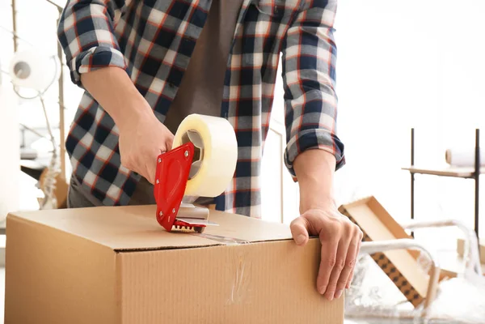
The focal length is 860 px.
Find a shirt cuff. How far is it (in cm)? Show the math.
Pixel: (314, 143)
Endpoints: (284, 151), (343, 143)
Span in the image = sqrt((343 - 284)**2 + (151 - 143)**2) = 60 px
Physical span ~ 10.3 cm
Depth = focal length * physical span / span in the image = 860 * 10.3 / 60 = 147.6 cm
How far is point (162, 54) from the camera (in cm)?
165.9
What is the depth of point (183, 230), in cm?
120.9
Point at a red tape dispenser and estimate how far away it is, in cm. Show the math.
Pixel: (194, 172)
Endpoints: (170, 231), (217, 117)
Span in the image = sqrt((217 - 170)**2 + (231 - 117)**2) = 123 px
Physical span ~ 17.2 cm
Depth = focal length * physical span / span in the image = 860 * 17.2 / 123 = 120.3 cm
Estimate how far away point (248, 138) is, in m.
1.73
